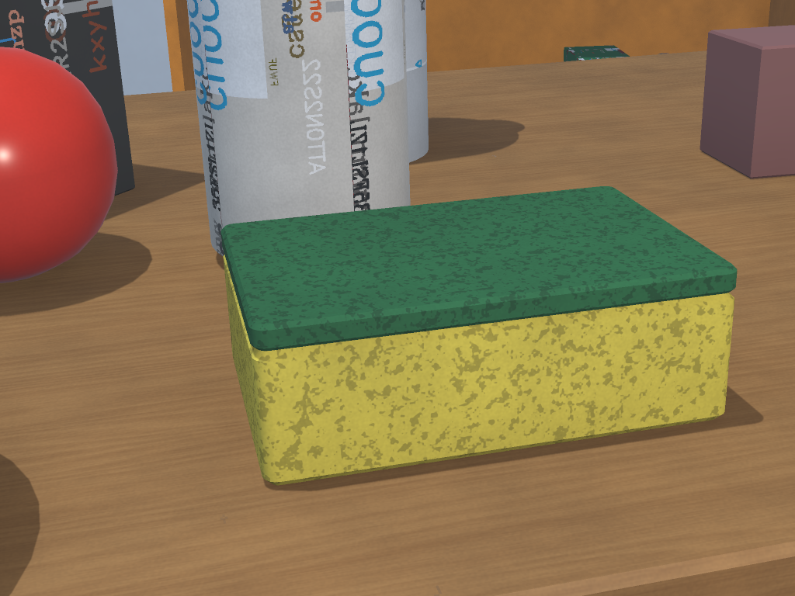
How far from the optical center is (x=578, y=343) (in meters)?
0.243

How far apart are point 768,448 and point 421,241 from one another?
0.093 metres

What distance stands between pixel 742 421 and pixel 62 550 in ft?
0.508

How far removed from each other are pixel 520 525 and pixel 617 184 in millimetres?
250

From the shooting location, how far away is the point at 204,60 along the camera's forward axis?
33.8 cm

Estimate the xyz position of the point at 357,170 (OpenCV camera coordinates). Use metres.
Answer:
(-0.012, -0.040, 0.342)

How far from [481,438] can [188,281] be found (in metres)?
0.147

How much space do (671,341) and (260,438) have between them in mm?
94

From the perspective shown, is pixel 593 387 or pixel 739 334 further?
pixel 739 334

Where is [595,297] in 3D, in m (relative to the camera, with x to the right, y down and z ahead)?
(0.043, 0.000, 0.239)

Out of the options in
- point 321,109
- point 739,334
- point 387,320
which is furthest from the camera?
point 321,109

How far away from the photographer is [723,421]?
0.854ft

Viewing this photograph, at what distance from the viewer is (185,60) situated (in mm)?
1455

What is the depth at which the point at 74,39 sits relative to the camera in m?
0.420

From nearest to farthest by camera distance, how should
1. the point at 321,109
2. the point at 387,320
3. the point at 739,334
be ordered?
the point at 387,320 < the point at 739,334 < the point at 321,109

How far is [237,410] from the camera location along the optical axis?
273 mm

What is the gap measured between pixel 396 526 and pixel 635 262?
0.267ft

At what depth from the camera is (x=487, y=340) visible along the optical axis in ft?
0.777

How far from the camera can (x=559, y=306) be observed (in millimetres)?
238

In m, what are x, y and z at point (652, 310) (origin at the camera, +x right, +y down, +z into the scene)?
(0.056, 0.003, 0.245)

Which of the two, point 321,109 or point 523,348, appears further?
point 321,109

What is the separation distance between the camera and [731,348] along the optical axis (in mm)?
298
